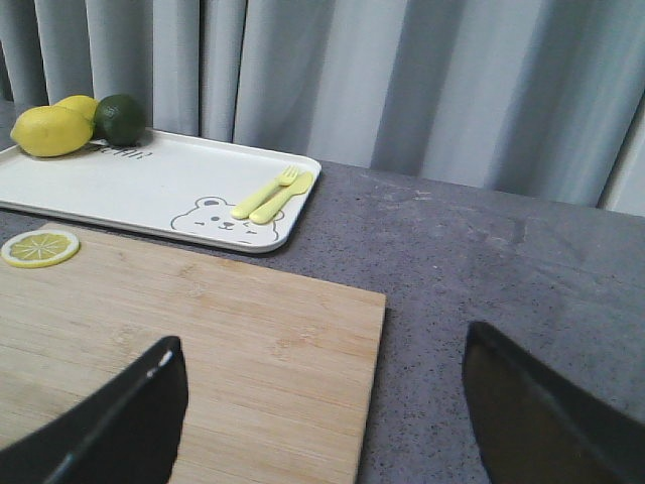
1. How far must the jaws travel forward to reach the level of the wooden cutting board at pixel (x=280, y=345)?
0.210 meters
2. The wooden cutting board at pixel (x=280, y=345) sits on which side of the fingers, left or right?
Left
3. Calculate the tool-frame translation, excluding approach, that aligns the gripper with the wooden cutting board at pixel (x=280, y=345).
Left 0.033 meters / down 0.133 meters
